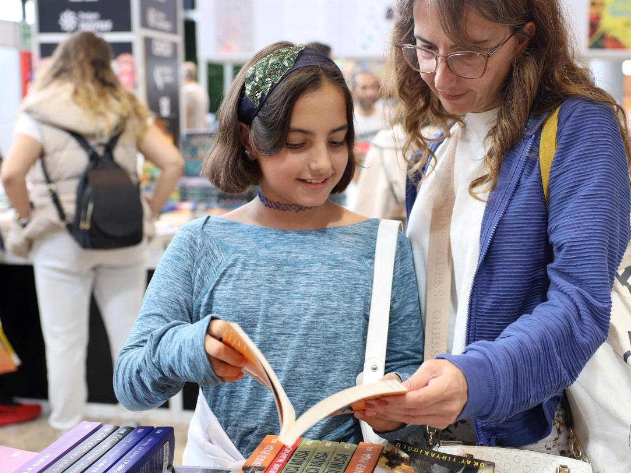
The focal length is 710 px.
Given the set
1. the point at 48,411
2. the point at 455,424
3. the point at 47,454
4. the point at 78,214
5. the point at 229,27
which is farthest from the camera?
the point at 229,27

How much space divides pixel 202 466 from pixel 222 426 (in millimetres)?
191

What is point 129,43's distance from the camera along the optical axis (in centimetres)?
505

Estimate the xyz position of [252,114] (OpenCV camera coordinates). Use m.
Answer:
(-0.11, -0.21, 1.26)

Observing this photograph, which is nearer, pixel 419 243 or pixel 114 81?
pixel 419 243

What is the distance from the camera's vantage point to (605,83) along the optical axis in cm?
124

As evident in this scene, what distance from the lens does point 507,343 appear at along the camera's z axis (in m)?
0.92

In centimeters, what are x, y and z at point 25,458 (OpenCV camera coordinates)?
(-41, 32, 105)

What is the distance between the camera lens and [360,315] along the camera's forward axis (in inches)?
48.9

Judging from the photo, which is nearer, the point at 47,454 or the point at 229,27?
the point at 47,454

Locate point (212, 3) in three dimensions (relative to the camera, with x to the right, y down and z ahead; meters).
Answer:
(-0.81, -1.86, 5.78)

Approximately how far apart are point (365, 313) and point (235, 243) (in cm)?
26

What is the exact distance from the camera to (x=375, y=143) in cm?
288

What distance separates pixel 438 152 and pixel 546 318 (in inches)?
18.9

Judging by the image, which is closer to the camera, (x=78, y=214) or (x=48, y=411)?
(x=78, y=214)

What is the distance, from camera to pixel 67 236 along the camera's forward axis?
124 inches

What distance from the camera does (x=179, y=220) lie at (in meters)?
4.17

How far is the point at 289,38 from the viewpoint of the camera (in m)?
5.52

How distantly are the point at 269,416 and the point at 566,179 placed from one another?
2.08 feet

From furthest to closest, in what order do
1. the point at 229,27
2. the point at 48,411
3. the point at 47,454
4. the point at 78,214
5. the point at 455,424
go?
the point at 229,27, the point at 48,411, the point at 78,214, the point at 455,424, the point at 47,454

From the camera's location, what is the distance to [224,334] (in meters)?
0.96

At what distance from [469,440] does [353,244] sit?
1.31ft

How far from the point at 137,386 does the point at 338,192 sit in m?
0.54
